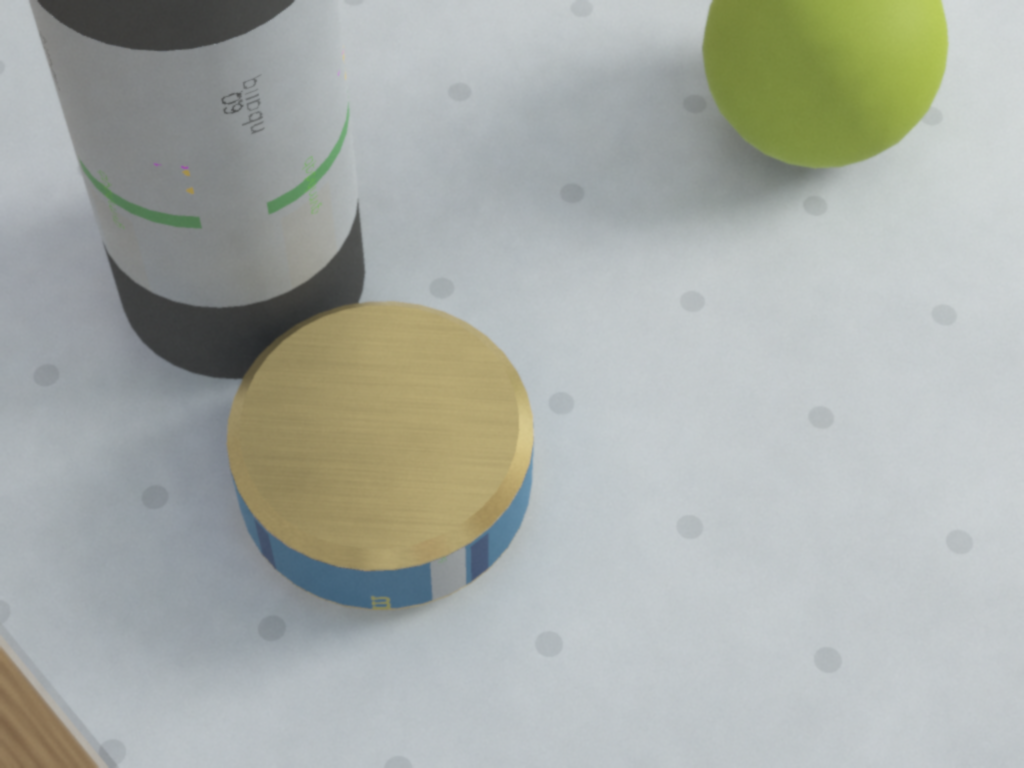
**What is the depth value of the can at x=382, y=454?
A) 53 cm
B) 76 cm
C) 37 cm
D) 109 cm**
A

**please estimate depth for the spot at pixel x=931, y=459
A) 57 cm
B) 33 cm**
A

**Let me know the depth of the spot at pixel x=445, y=584.
A) 75 cm
B) 53 cm**
B

**Length of the straight line joining the can at x=382, y=454 and the spot at pixel x=315, y=270?
A) 6 cm
B) 3 cm**
A

**Is it more than 30 cm from the camera to the spot at pixel x=375, y=600?
A) No
B) Yes**
B

